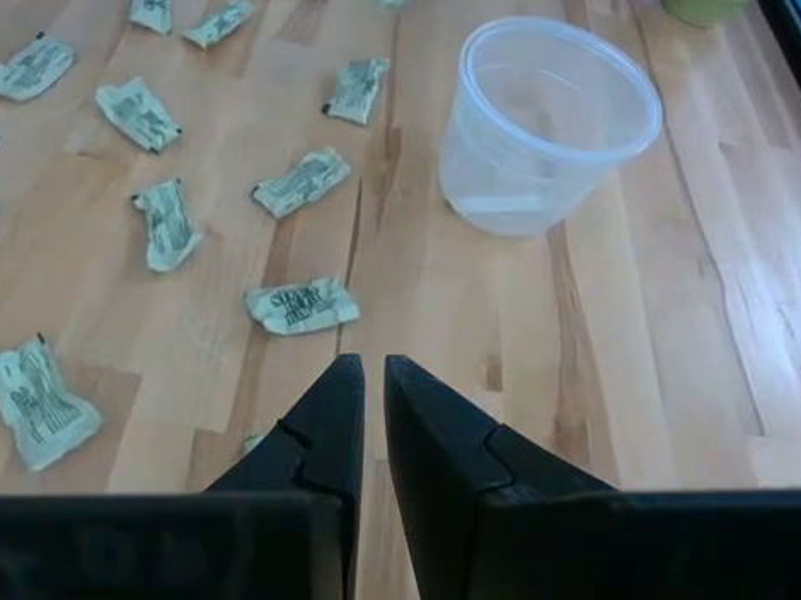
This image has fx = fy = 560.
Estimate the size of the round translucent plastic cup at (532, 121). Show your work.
Physical size ≈ 9.8 cm
Edges: (467, 43), (590, 190)
Size in pixels = √((590 - 467)² + (190 - 43)²) = 192 px
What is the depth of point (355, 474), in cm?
6.4
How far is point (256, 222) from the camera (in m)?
0.310
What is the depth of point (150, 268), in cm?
28.1
